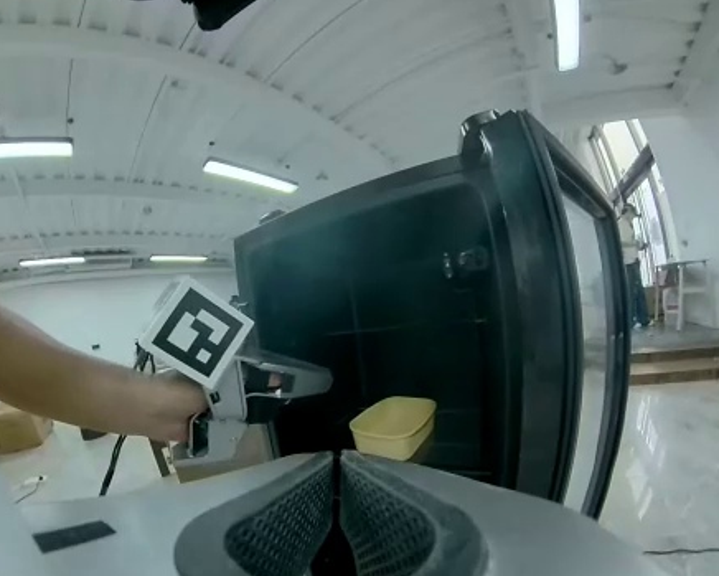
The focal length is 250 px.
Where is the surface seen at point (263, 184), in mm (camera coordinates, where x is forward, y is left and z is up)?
(2686, 1074, 1218)

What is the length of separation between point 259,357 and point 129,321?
18.371ft

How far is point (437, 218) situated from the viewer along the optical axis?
0.287 meters

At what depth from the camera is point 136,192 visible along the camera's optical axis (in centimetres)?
232.7

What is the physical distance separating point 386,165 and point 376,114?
3.156ft

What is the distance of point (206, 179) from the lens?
110.84 inches

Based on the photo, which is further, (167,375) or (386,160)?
(386,160)

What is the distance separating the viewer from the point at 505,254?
0.670ft

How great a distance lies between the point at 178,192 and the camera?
2.776m

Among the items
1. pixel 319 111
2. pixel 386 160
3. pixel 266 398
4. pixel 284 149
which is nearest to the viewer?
pixel 266 398

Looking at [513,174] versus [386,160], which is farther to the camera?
[386,160]

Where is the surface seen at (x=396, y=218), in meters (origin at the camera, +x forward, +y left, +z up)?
(0.301, -0.045, 0.084)

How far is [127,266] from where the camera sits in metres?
3.787

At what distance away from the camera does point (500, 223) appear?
20.6 centimetres

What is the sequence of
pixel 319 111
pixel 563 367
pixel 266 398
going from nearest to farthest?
pixel 563 367, pixel 266 398, pixel 319 111

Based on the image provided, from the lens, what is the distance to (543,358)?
0.166 meters

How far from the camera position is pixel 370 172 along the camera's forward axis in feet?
11.572

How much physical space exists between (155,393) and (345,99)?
2.774 meters

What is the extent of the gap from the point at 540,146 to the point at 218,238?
548.0 cm

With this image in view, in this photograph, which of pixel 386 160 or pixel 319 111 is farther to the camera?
pixel 386 160

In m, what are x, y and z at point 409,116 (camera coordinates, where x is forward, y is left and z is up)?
(2.523, -0.565, 1.881)

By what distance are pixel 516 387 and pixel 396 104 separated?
291.8 cm

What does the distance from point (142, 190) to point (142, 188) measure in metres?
0.020
